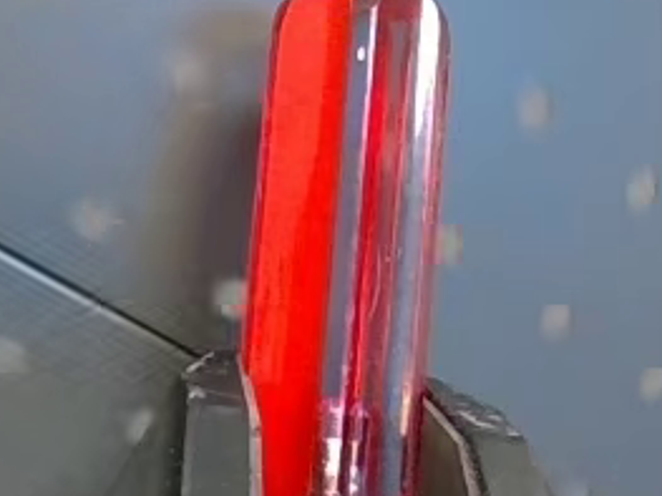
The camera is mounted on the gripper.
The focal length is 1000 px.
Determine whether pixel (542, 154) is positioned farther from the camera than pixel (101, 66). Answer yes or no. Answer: Yes
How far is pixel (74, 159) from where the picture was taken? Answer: 5.7in
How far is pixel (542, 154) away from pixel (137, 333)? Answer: 2.8in
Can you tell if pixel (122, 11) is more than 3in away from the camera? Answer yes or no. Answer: Yes
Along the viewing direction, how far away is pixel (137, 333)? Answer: 5.9in
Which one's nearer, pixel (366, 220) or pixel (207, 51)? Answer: Pixel (366, 220)
